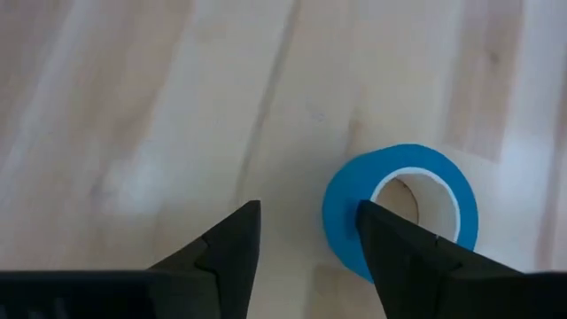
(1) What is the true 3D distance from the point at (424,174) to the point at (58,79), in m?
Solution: 0.151 metres
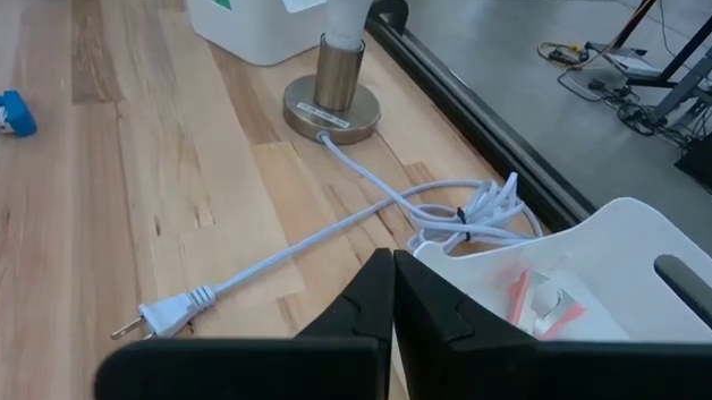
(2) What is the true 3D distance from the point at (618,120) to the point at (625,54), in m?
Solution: 0.768 metres
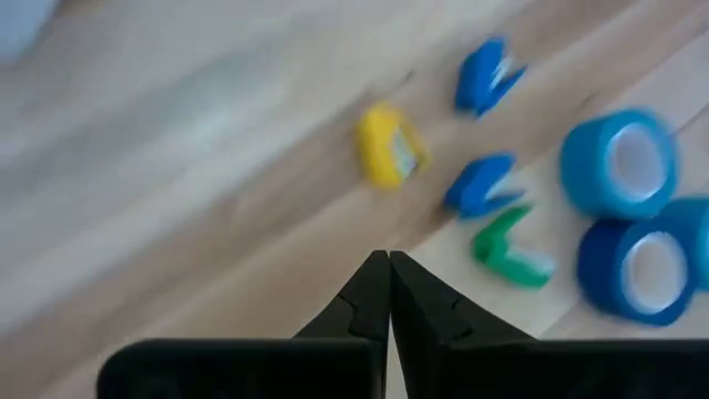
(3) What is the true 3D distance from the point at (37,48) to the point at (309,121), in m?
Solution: 0.117 metres
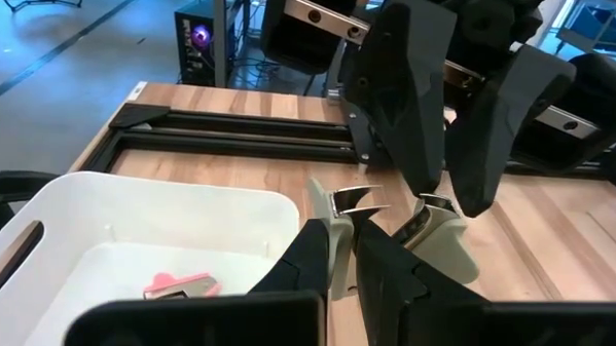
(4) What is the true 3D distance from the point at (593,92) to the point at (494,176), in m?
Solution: 0.103 metres
